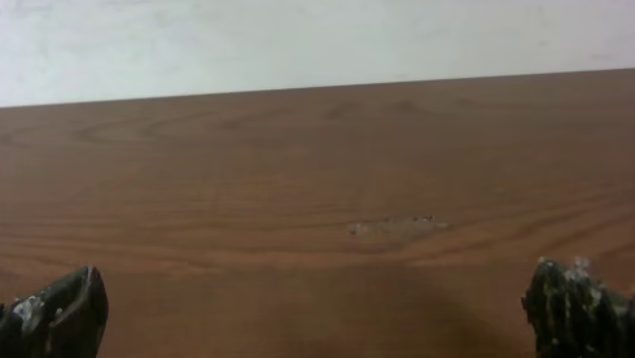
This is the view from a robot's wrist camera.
(1) The point at (415,315) is how far from the camera in inches?
Solution: 11.3
(2) The point at (271,217) is how far from the camera in inches?
Solution: 15.0
(3) Between the point at (487,258) and the point at (561,327), which is at greater depth?
Solution: point at (487,258)
